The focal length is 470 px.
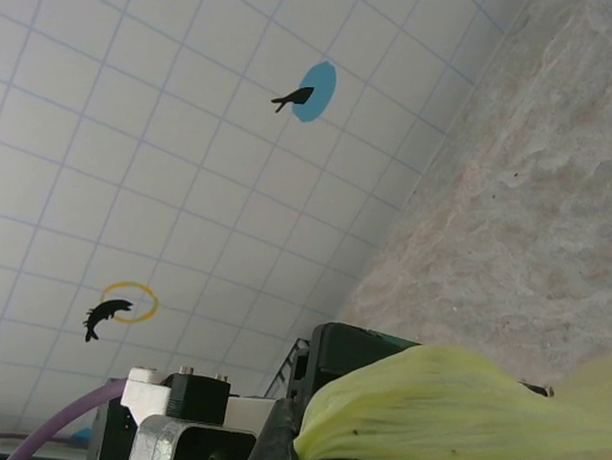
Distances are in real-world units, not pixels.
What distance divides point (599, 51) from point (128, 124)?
1.809 ft

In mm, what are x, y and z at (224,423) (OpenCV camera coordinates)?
(-30, 71, 167)

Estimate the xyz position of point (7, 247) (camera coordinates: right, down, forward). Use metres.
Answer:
(-0.377, 0.022, 0.572)

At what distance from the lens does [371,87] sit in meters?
0.676

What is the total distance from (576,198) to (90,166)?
557mm

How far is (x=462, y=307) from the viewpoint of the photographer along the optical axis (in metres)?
0.557

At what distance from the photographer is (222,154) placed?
2.065ft

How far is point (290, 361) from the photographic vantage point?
0.805 metres

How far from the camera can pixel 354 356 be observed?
18.6 cm

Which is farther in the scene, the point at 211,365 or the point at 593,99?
the point at 211,365

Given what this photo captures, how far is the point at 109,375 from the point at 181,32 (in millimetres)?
500

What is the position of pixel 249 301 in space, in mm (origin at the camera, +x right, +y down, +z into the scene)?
(-89, 113, 732)

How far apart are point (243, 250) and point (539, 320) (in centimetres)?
40.1

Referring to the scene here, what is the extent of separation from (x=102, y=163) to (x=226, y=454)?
50.1 centimetres

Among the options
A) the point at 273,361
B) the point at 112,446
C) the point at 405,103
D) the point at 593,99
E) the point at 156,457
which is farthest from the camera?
the point at 273,361

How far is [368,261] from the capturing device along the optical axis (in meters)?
0.792

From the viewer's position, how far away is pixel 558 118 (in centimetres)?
54.5

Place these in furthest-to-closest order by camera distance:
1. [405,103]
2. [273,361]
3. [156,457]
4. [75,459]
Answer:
[273,361], [405,103], [75,459], [156,457]

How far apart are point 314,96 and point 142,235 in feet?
0.993

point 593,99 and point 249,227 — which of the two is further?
point 249,227

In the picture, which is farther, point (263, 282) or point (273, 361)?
point (273, 361)

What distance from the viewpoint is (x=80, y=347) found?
2.161 feet

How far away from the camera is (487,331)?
1.702ft
